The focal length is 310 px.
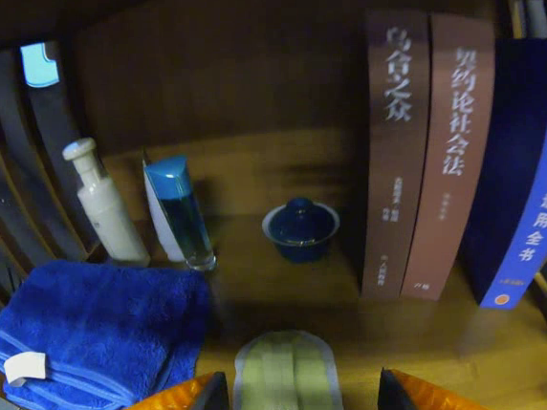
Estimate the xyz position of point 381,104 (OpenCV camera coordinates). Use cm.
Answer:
(6.3, -7.3, 17.6)

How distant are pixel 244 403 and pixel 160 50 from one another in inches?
15.97

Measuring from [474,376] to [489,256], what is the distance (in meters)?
0.119

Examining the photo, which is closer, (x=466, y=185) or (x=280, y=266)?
(x=466, y=185)

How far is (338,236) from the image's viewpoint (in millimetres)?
361

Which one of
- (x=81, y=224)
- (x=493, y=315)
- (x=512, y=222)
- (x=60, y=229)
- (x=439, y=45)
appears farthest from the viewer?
(x=81, y=224)

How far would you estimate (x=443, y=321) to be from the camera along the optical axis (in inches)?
8.91

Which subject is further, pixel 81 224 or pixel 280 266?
pixel 81 224

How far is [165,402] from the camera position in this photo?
0.316ft

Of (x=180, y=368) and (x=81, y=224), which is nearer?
(x=180, y=368)

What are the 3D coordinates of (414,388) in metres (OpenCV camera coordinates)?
(0.059, 0.086, 0.100)

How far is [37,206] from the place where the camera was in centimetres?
28.5

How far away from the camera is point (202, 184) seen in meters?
0.415

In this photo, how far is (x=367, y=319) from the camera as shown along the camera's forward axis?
244 millimetres

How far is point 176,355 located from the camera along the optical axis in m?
0.206

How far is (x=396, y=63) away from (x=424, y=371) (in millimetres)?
248

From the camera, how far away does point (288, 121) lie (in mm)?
349

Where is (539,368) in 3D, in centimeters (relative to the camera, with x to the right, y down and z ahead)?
(22.2, 14.4, 15.2)

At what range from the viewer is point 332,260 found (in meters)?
0.324

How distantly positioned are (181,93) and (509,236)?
0.371 meters

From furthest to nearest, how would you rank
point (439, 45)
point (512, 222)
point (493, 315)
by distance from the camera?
point (493, 315)
point (512, 222)
point (439, 45)

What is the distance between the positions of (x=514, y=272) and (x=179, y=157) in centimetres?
31.5

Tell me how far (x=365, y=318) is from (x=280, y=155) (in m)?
0.233
